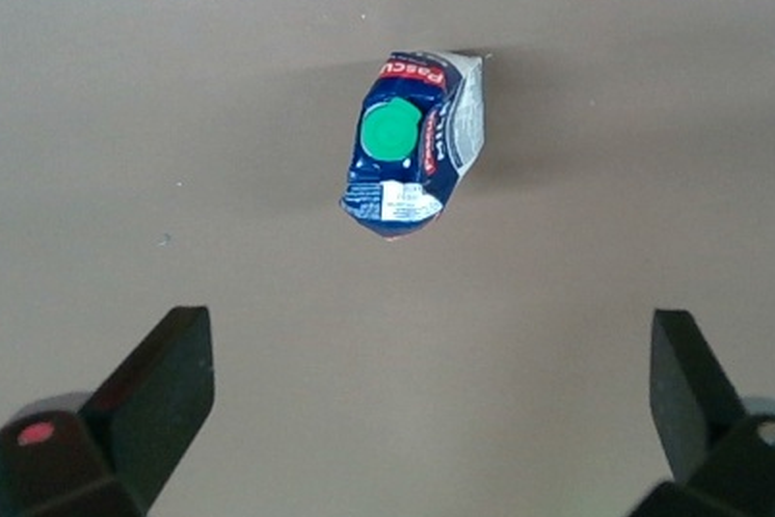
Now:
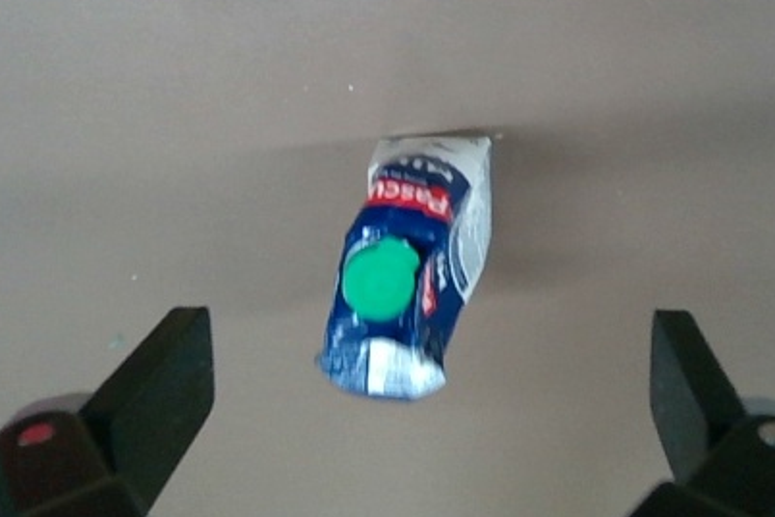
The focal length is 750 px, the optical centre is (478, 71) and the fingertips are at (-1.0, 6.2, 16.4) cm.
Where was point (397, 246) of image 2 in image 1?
[403, 104]
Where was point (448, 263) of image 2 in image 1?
[445, 139]
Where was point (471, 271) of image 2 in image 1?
[465, 156]
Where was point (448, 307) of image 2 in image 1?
[445, 176]
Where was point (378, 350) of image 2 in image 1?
[390, 189]
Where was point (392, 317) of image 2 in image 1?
[400, 159]
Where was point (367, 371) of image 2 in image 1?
[381, 204]
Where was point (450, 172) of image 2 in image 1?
[446, 63]
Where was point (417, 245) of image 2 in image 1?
[419, 105]
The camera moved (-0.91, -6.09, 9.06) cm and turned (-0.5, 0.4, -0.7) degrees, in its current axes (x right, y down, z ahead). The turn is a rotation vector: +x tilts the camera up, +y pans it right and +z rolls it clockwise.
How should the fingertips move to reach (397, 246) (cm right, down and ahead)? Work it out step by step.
In image 1: (403, 104)
Lens distortion: small
With the camera's turn undone = (403, 104) rotated by (0.5, -0.4, 0.7) degrees = (397, 97)
Parallax in y = 97 − 246 = -149 px
Pixels from centre = 97 − 71 = 26 px
Depth = (focal length × move down − pixels from centre × move ahead) ÷ parallax = (750 × (-6.09) − 26 × 9.06) ÷ (-149) = (-4567.5 − 235.56) ÷ (-149) = -4803.06 ÷ (-149) = 32.2 cm
Right of the camera = (x − centre x) × depth ÷ focal length = (397 − 478) × 32.2 ÷ 750 = -3.5 cm
Down from the camera = (y − centre y) × depth ÷ focal length = (246 − 71) × 32.2 ÷ 750 = 7.5 cm
Offset = (right, down, depth) − fingertips = (-3.5, 7.5, 32.2) − (-1.0, 6.2, 16.4) = (-2.5, 1.3, 15.8) cm
Is that point where the fingertips would close? no
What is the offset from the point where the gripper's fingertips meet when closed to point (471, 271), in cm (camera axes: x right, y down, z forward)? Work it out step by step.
In image 1: (465, 156)
Lens distortion: small
With the camera's turn undone = (465, 156) rotated by (0.5, -0.4, 0.7) degrees = (459, 149)
Parallax in y = 149 − 271 = -122 px
Pixels from centre = 149 − 71 = 78 px
Depth = (focal length × move down − pixels from centre × move ahead) ÷ parallax = (750 × (-6.09) − 78 × 9.06) ÷ (-122) = (-4567.5 − 706.68) ÷ (-122) = -5274.18 ÷ (-122) = 43.2 cm
Right of the camera = (x − centre x) × depth ÷ focal length = (471 − 478) × 43.2 ÷ 750 = -0.4 cm
Down from the camera = (y − centre y) × depth ÷ focal length = (271 − 71) × 43.2 ÷ 750 = 11.5 cm
Offset = (right, down, depth) − fingertips = (-0.4, 11.5, 43.2) − (-1.0, 6.2, 16.4) = (0.6, 5.3, 26.8) cm
Is that point where the fingertips would close? no
